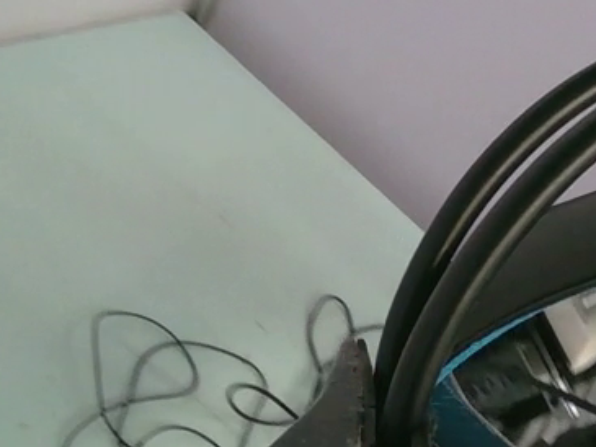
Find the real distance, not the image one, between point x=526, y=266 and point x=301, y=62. 94.3 cm
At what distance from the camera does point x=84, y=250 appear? 71.2 cm
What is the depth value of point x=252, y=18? 105.3 cm
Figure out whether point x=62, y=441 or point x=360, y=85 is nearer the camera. Point x=62, y=441
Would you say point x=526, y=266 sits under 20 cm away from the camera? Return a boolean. True
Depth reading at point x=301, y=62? 103.2 cm
